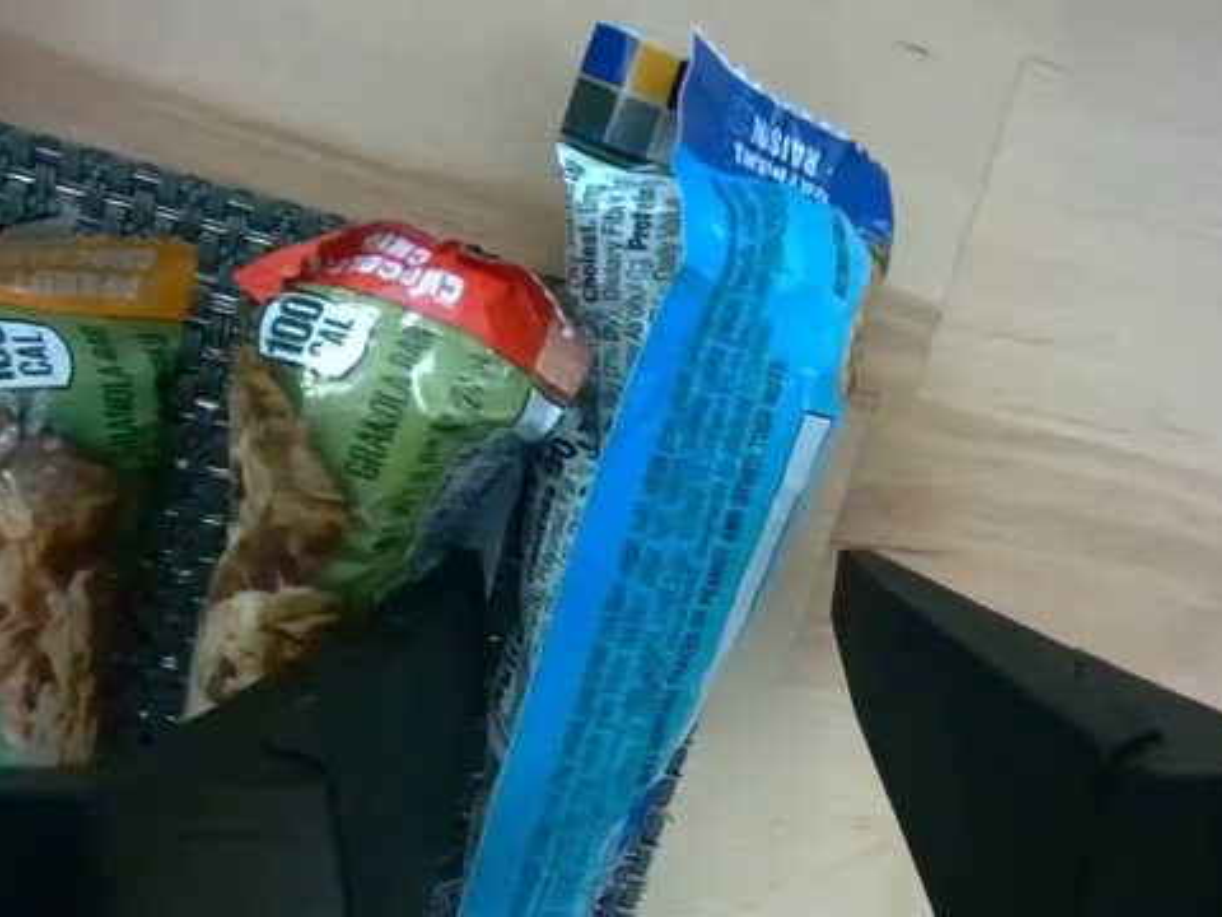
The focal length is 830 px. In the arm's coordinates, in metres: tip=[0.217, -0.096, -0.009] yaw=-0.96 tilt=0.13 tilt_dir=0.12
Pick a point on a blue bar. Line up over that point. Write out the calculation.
Blue bar: at (721, 436)
Where the gripper would land: (680, 590)
Error right in the picture ~ -0.001 m
Error up in the picture ~ 0.026 m
Picture right, in the arm's axes = (cos(yaw), sin(yaw)) = (cos(-0.96), sin(-0.96)) = (0.574, -0.819)
Picture up, in the arm's axes = (-sin(yaw), cos(yaw)) = (0.819, 0.574)
Move = error right * picture right + error up * picture up = -0.001 * (0.574, -0.819) + 0.026 * (0.819, 0.574) = (0.021, 0.016) m
Target = tip + move = (0.217, -0.096) + (0.021, 0.016) = (0.238, -0.080) m
Distance to move = sqrt(0.021**2 + 0.016**2) = 0.026 m
Lined up already (within 0.02 m)? 0.026 >= 0.02, so no
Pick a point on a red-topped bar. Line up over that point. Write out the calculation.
Red-topped bar: at (365, 357)
Where the gripper would land: (680, 590)
Error right in the picture ~ -0.034 m
Error up in the picture ~ 0.034 m
Picture right, in the arm's axes = (cos(yaw), sin(yaw)) = (cos(-0.96), sin(-0.96)) = (0.574, -0.819)
Picture up, in the arm's axes = (-sin(yaw), cos(yaw)) = (0.819, 0.574)
Move = error right * picture right + error up * picture up = -0.034 * (0.574, -0.819) + 0.034 * (0.819, 0.574) = (0.008, 0.047) m
Target = tip + move = (0.217, -0.096) + (0.008, 0.047) = (0.225, -0.049) m
Distance to move = sqrt(0.008**2 + 0.047**2) = 0.048 m
Lined up already (within 0.02 m)? 0.048 >= 0.02, so no
